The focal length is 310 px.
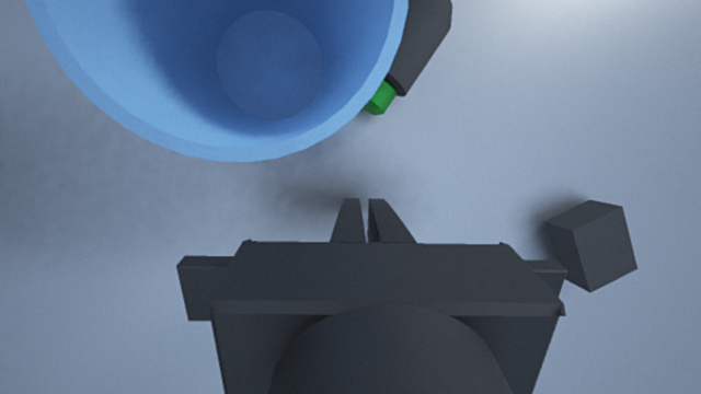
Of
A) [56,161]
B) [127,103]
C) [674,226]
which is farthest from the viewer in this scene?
[674,226]

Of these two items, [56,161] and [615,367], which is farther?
[615,367]

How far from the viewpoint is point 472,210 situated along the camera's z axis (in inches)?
6.45

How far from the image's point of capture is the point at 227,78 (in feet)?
0.436

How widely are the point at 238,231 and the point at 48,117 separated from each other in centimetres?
8.9

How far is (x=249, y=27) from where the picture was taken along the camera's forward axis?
0.429 ft

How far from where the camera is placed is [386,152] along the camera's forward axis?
0.152 metres

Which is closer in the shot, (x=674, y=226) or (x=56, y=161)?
(x=56, y=161)

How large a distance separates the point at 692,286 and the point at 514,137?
6.19 inches

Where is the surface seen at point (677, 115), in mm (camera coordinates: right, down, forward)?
(179, -45, 171)

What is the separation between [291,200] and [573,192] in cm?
15.1

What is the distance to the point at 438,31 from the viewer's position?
0.412 feet

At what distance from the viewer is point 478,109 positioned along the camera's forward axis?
6.09 inches

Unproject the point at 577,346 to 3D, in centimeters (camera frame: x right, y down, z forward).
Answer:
(13.7, 9.0, 18.9)

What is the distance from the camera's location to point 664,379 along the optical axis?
0.203 meters

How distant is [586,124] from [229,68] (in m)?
0.179

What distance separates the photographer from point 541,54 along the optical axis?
15.4cm
